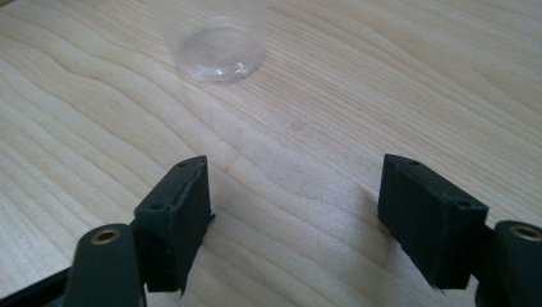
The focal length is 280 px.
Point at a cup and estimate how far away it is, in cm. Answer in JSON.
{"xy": [211, 28], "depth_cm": 12.2}
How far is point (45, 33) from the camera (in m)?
0.162
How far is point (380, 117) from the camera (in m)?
0.131
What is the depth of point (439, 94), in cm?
13.9
